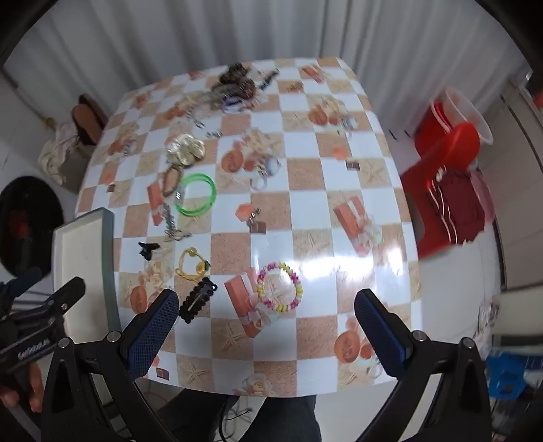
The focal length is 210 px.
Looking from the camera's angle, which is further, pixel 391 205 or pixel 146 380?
pixel 146 380

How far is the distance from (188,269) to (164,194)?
6.01 inches

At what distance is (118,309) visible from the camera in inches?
11.78

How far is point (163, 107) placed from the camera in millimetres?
436

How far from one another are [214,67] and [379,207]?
0.806m

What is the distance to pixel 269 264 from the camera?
0.310m

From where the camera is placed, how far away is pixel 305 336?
0.275 m

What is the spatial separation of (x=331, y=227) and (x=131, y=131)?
53.6 centimetres

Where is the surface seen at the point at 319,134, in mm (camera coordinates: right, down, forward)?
(107, -194, 373)

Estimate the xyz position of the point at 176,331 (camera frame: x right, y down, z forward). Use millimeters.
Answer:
(-143, 160, 287)

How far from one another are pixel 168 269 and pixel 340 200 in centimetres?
30.7

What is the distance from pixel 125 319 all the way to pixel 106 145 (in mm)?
459

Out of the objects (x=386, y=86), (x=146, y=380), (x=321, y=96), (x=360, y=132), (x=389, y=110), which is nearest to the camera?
(x=360, y=132)

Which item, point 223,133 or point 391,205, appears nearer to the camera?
point 391,205

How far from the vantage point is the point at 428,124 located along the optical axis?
84.1cm

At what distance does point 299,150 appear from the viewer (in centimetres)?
36.3

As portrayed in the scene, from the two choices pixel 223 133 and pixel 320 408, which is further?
pixel 320 408

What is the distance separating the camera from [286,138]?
14.67 inches

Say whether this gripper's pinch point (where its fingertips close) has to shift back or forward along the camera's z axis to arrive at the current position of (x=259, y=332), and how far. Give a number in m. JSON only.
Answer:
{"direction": "forward", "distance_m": 0.153}

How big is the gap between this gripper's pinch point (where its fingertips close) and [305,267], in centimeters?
18.6

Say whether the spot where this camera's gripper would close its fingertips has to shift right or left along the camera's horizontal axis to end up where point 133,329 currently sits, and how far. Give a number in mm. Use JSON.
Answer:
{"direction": "left", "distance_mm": 59}

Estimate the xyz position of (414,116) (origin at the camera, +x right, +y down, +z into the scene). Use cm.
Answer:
(85.3, -66.1, 83.6)

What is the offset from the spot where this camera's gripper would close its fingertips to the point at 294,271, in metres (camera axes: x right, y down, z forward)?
(0.040, 0.022, 0.175)

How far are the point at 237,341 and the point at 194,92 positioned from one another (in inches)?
22.83

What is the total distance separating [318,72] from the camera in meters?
0.433

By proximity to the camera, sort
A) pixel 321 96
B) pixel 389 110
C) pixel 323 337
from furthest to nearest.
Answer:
pixel 389 110
pixel 321 96
pixel 323 337

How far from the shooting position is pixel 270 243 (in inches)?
12.54
